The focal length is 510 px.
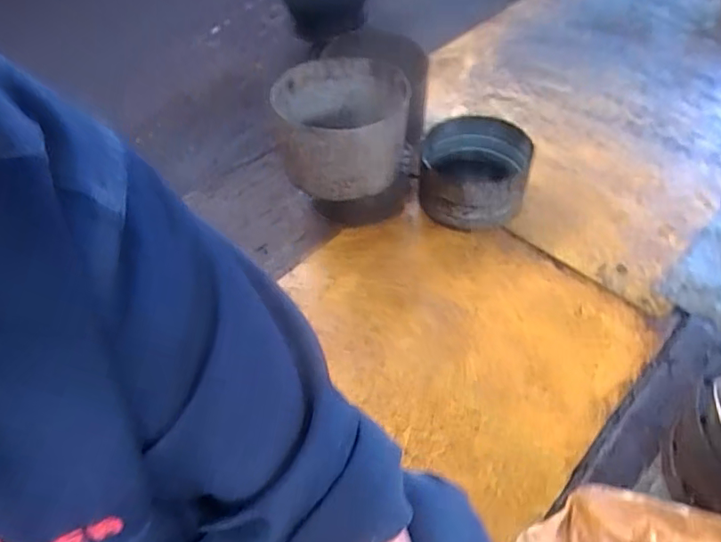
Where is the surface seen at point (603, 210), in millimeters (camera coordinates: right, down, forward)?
(551, -136, 1160)

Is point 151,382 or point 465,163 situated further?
point 465,163

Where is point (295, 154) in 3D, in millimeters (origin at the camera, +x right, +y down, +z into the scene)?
(-133, -240, 1066)

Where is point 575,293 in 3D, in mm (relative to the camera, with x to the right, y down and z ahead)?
(437, 46, 1037)

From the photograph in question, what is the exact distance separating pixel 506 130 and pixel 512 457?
2.303 ft

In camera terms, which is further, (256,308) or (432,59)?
(432,59)

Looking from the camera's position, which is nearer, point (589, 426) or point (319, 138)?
point (589, 426)

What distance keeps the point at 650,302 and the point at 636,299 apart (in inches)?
0.97

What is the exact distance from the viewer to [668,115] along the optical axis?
51.97 inches

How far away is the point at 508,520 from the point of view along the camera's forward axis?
78.4 centimetres

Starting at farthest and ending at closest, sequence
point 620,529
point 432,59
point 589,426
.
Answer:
point 432,59
point 589,426
point 620,529

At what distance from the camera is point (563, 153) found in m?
1.311

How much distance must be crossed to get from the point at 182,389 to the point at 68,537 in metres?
0.087

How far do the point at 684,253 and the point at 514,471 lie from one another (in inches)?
23.49

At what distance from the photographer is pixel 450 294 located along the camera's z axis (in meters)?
1.076

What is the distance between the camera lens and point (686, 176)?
3.915 ft

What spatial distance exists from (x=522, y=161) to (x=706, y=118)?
1.785ft

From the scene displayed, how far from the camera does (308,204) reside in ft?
4.154

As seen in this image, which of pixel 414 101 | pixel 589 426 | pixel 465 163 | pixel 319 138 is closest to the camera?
pixel 589 426

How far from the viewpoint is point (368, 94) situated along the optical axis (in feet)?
3.951

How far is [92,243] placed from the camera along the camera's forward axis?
0.178m

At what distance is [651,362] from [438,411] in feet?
1.298

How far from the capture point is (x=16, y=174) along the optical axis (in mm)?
158
